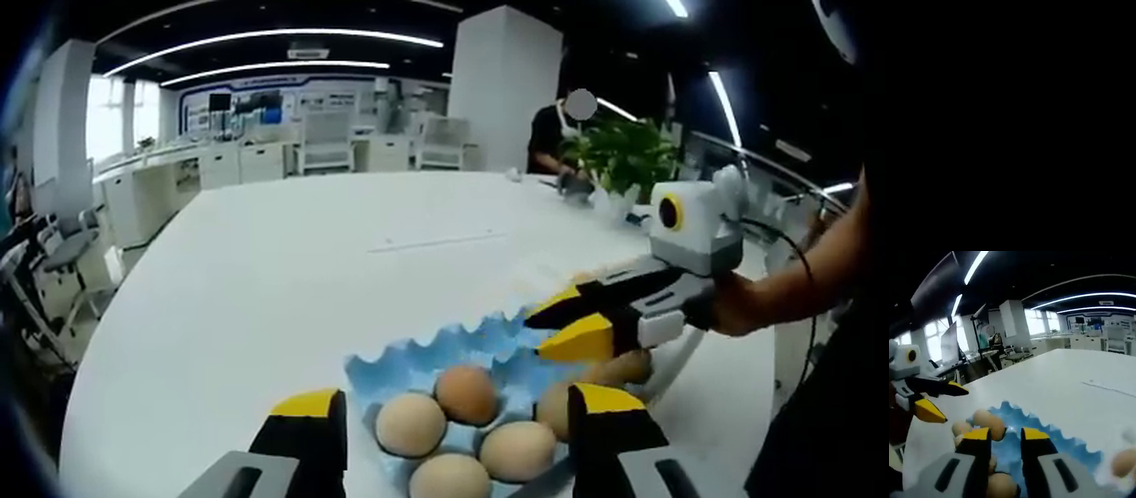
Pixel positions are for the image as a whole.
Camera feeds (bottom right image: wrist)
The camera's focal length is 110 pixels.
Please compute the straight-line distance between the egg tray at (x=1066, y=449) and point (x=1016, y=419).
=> around 117 mm
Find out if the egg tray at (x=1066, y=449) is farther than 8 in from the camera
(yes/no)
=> no
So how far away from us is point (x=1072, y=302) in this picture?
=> around 4501 mm
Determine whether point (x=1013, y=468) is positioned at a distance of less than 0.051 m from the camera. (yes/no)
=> no
